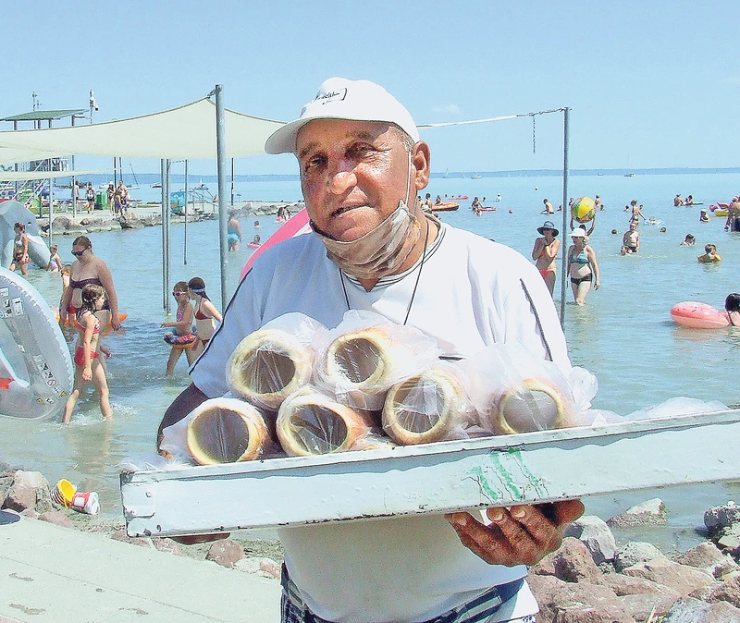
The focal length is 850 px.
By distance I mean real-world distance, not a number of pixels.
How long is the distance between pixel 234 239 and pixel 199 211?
86.4 feet

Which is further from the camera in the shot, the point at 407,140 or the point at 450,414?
the point at 407,140

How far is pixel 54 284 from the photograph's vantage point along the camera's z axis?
19656 mm

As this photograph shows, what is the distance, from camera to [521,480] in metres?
1.40

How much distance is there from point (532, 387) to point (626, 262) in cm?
2572

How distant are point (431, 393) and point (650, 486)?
397 mm

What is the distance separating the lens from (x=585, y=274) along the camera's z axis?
1567 cm

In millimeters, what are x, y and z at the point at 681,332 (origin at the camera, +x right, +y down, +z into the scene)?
(5129, 343, 13961)

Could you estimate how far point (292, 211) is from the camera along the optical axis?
5681 centimetres

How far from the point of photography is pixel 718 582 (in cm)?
452

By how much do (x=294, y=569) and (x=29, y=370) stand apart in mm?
4795

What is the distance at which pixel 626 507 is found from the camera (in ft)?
20.9

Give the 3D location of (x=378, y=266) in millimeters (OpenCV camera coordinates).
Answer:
(19, -98, 1845)

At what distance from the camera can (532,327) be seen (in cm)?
175

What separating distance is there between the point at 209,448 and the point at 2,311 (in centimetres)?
493

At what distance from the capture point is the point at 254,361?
1618 millimetres

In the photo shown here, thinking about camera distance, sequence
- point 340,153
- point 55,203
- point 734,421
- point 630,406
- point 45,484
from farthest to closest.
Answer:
point 55,203 → point 630,406 → point 45,484 → point 340,153 → point 734,421

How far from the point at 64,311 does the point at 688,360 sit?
842 centimetres

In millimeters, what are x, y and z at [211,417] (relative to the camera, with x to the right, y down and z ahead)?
(-294, 196, 1571)

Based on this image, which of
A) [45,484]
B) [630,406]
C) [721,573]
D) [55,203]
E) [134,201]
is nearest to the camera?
[721,573]

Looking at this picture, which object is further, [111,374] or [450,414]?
[111,374]

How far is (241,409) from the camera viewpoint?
1554mm
